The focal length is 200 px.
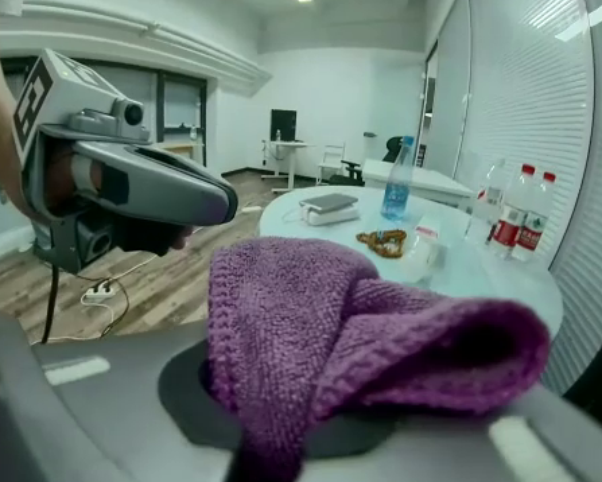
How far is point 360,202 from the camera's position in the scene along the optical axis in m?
0.678

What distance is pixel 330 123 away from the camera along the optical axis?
3.211 metres

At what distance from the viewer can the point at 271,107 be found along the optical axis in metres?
3.431

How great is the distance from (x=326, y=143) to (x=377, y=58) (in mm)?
1754

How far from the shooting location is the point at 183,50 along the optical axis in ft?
5.767

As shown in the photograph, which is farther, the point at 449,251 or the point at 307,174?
the point at 307,174

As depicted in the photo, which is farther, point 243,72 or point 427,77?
point 243,72

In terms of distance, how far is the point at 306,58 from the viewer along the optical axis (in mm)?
2781

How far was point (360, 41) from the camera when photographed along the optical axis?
2.350 m

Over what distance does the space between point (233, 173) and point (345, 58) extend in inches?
121.44

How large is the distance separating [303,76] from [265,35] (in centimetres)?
130.0

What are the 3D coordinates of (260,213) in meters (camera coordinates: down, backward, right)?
(-0.331, -2.428, -0.494)

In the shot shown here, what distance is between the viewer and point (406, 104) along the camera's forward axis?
2.620 metres

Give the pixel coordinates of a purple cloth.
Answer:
(362, 323)

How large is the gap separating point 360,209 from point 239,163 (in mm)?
3964

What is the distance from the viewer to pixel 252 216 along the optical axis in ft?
7.608

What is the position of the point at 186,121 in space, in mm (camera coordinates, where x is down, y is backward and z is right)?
(-1989, -2818, -1993)

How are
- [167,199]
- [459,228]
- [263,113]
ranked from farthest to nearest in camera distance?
[263,113] → [459,228] → [167,199]
